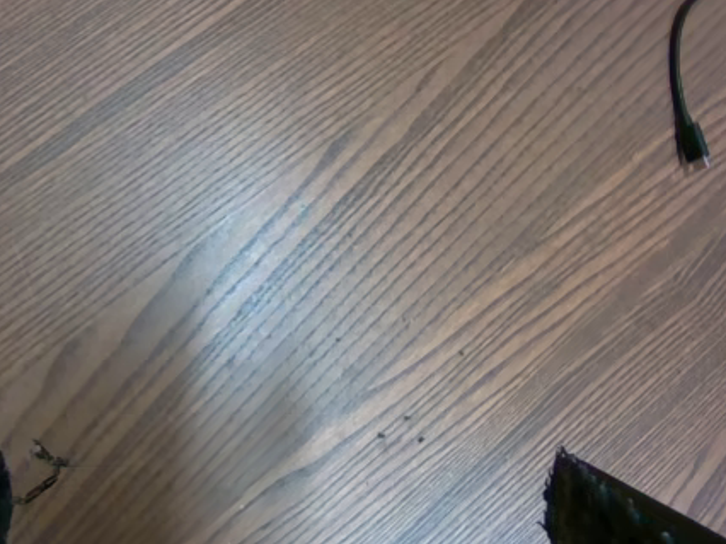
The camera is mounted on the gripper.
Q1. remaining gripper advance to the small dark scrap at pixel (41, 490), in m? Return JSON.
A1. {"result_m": 0.132}

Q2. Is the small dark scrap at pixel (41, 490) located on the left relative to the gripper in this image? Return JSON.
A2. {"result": true}

